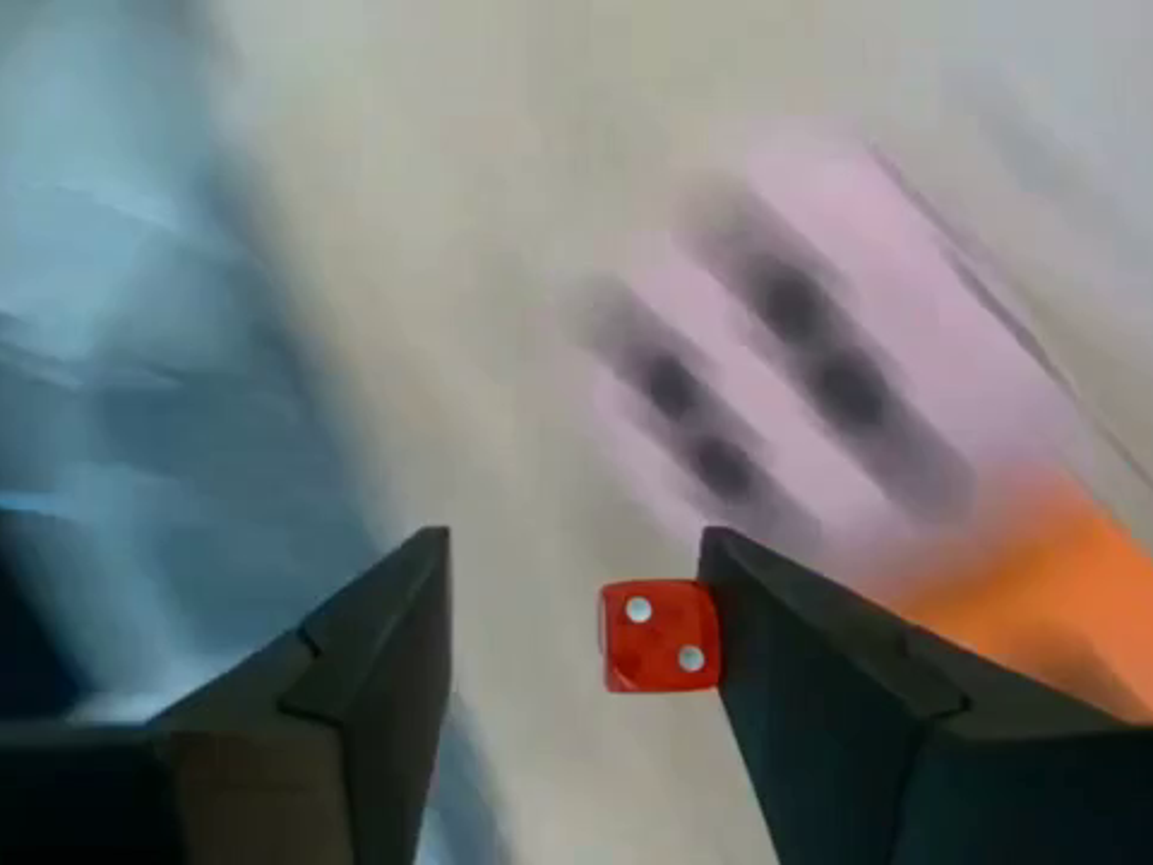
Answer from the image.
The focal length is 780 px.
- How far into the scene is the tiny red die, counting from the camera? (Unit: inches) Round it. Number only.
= 4
